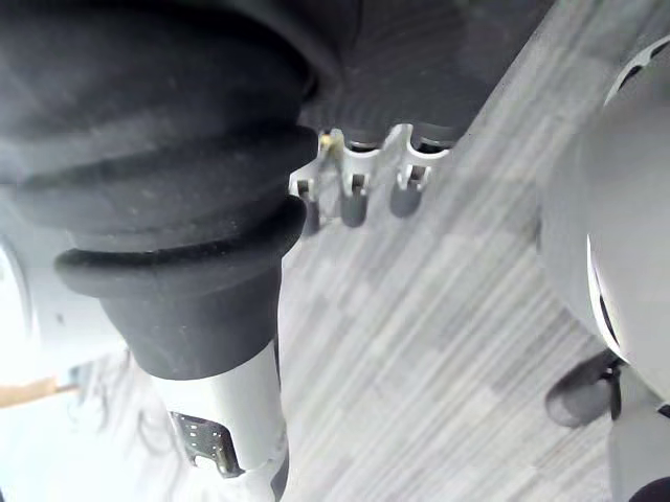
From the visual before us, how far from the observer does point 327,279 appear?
2.448 feet

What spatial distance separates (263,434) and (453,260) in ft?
1.899

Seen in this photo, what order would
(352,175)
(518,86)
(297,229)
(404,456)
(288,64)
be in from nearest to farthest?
(288,64)
(297,229)
(352,175)
(518,86)
(404,456)

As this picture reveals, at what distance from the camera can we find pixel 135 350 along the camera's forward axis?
6.5cm

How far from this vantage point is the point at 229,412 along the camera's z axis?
6.9 cm

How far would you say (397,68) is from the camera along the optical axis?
7.1 centimetres

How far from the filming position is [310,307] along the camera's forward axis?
0.776 meters

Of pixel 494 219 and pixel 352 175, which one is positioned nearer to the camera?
pixel 352 175

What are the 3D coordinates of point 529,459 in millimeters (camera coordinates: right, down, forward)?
(342, 337, 538)

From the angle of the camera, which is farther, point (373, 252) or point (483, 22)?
point (373, 252)

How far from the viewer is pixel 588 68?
48.3 cm

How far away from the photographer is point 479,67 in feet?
0.262

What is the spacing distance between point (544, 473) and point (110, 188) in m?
0.720

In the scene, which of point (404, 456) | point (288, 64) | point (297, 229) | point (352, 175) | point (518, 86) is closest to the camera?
point (288, 64)

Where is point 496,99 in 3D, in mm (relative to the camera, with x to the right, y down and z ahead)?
(293, -279, 553)

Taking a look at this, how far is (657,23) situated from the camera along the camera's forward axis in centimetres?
43.4

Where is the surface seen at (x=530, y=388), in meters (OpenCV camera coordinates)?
(0.342, 0.215, 0.536)

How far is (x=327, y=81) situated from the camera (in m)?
0.061

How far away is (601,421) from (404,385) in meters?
0.312

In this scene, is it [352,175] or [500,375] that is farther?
[500,375]

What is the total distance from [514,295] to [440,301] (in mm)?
124

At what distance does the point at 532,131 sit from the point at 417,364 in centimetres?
46.6

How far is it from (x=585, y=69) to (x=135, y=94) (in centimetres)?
67.3
